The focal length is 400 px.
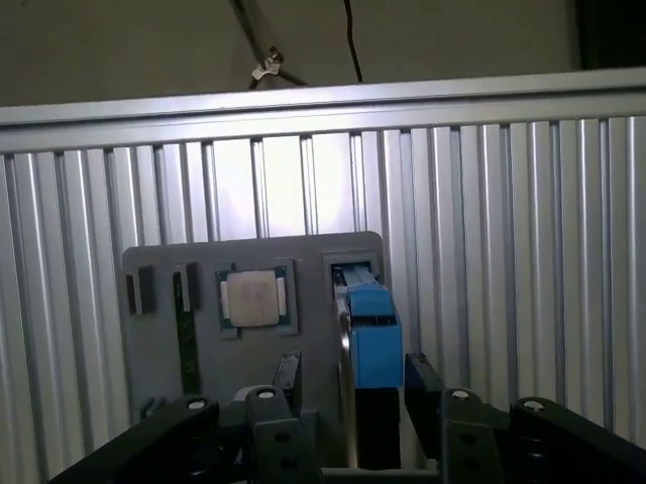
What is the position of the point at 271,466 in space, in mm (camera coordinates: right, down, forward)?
(-10, 43, 78)

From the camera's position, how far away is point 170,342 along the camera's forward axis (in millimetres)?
316

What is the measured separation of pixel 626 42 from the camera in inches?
38.98

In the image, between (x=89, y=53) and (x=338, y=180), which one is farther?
(x=89, y=53)

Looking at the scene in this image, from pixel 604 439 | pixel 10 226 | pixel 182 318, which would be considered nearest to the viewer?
pixel 604 439

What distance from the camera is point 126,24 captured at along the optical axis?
41.11 inches

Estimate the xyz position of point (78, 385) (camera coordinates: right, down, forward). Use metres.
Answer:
(-0.203, 0.115, 0.327)

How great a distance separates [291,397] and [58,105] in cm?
31.8

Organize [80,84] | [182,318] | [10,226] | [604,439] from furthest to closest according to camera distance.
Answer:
[80,84] → [10,226] → [182,318] → [604,439]

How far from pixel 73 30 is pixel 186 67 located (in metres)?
0.318

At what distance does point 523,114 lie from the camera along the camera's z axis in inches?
12.36

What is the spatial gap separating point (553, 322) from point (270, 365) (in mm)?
233

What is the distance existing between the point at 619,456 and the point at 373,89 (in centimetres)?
28.3

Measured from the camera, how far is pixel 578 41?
1.051 meters

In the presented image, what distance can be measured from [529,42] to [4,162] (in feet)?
3.912

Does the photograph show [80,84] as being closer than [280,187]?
No

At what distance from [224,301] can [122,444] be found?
218 millimetres

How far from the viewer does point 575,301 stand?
32.3 centimetres

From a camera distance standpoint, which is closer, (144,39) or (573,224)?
(573,224)

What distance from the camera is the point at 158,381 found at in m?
0.320

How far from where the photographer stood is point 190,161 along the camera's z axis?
0.314 metres

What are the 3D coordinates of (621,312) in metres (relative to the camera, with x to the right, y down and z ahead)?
(0.244, 0.054, 0.324)

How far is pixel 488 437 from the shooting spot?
8.7 cm
